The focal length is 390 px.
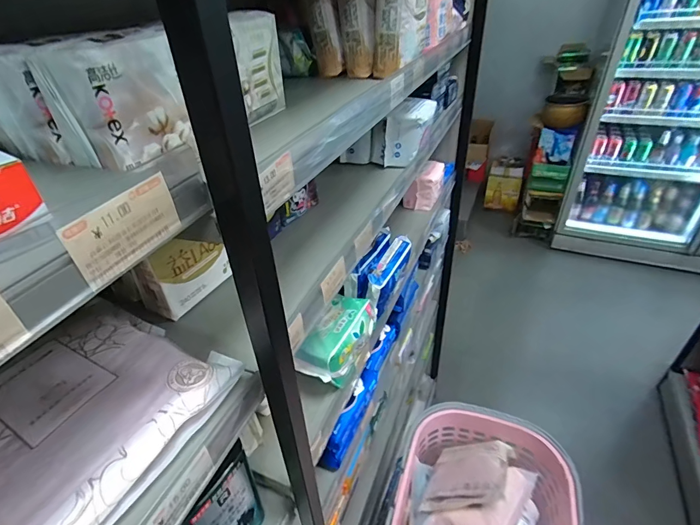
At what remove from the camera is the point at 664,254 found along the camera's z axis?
2.28 m

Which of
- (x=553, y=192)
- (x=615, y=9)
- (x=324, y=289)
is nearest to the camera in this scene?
(x=324, y=289)

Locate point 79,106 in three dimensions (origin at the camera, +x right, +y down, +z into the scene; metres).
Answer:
(-0.161, -0.093, 0.228)

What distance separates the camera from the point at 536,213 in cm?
244.4

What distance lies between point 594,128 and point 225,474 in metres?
2.41

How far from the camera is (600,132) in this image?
2.10m

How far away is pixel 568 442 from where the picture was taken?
190.2 centimetres

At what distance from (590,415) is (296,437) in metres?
2.02

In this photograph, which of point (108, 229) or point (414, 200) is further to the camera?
point (414, 200)

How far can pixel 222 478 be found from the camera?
35.2 centimetres

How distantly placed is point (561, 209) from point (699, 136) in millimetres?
680

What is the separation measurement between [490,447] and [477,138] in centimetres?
233.7

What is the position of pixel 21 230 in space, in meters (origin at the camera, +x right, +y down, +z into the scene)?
(-0.138, -0.013, 0.161)

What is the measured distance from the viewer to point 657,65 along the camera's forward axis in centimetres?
183.2

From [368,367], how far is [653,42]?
2.11 meters

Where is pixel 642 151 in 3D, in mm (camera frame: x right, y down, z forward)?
(1516, -577, 2040)

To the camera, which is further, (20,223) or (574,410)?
(574,410)

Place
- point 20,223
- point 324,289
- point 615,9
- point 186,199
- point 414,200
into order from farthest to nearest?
point 615,9 > point 414,200 > point 324,289 > point 186,199 > point 20,223

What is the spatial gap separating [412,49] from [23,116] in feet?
1.42

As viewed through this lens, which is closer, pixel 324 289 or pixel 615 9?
pixel 324 289

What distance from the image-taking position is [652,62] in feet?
6.01

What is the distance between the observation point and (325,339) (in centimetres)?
50.7

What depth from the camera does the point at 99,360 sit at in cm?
31.6
